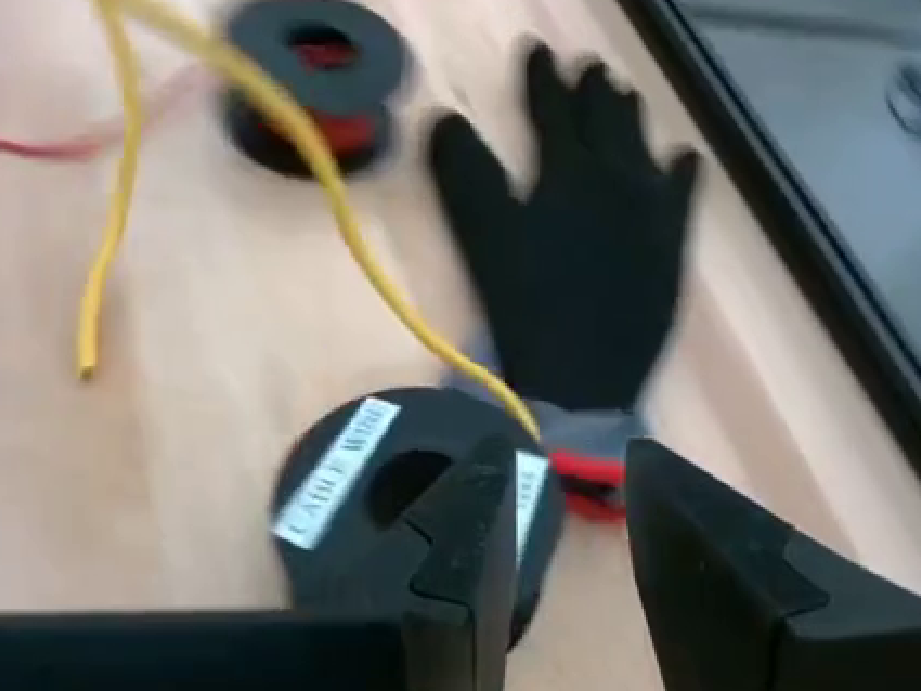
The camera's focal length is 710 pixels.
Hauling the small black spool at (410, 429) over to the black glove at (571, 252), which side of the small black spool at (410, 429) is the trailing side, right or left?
left
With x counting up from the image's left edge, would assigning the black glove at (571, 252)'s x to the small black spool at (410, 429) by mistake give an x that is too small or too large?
too large
